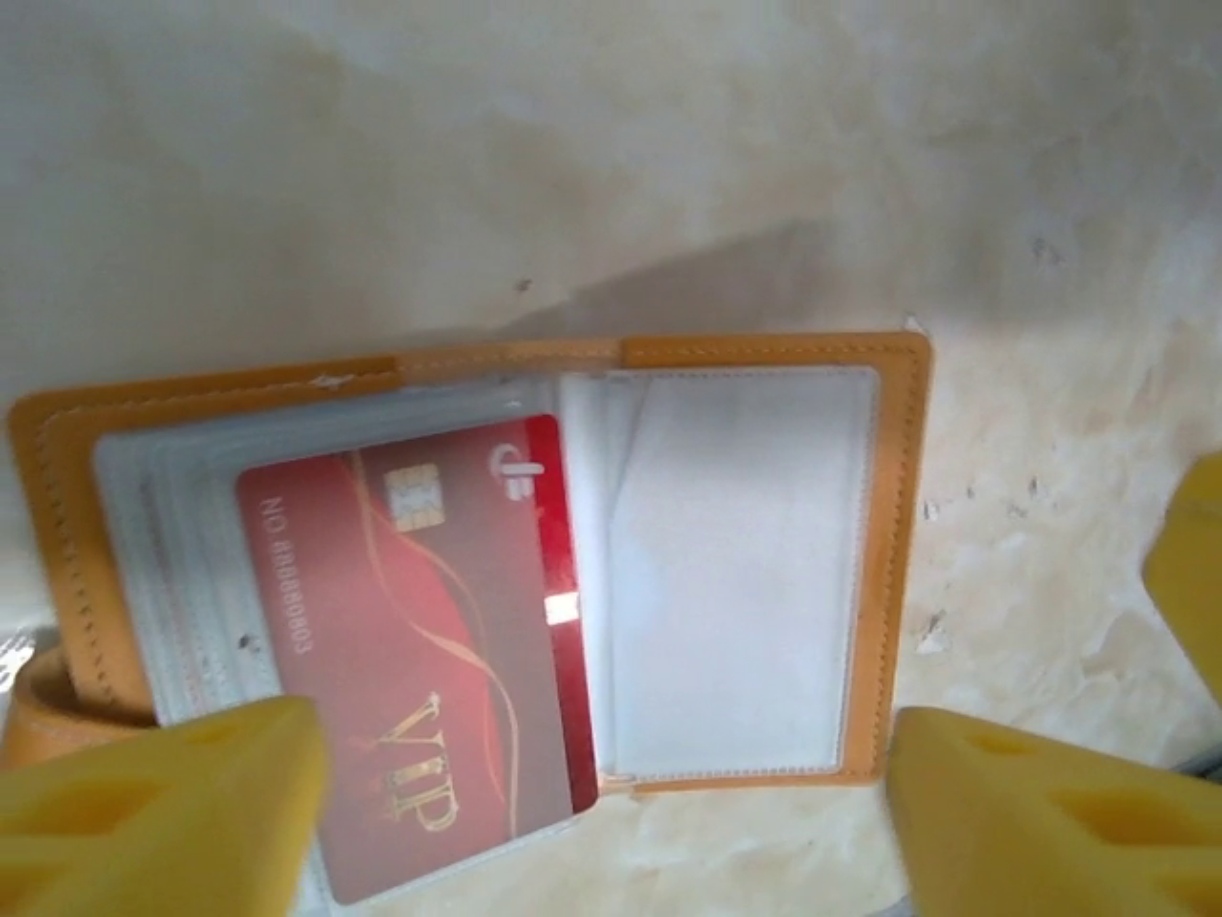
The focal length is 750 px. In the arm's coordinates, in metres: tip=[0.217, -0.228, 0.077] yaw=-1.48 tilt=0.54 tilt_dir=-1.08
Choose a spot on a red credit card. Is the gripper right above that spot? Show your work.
Red credit card: at (411, 631)
Where the gripper would land: (470, 590)
Gap right in the image ≈ -0.012 m
Gap up in the image ≈ -0.006 m
Image right, in the arm's axes = (cos(yaw), sin(yaw)) = (cos(-1.48), sin(-1.48)) = (0.091, -0.996)
Image up, in the arm's axes = (-sin(yaw), cos(yaw)) = (0.996, 0.091)
Move = gap right × image right + gap up × image up = -0.012 × (0.091, -0.996) + (-0.006) × (0.996, 0.091) = (-0.007, 0.011) m
New position = tip + move = (0.217, -0.228) + (-0.007, 0.011) = (0.210, -0.217) m
Length of the move = √((-0.007)² + 0.011²) = 0.013 m
Lined up (within 0.02 m)? 0.013 < 0.02, so yes
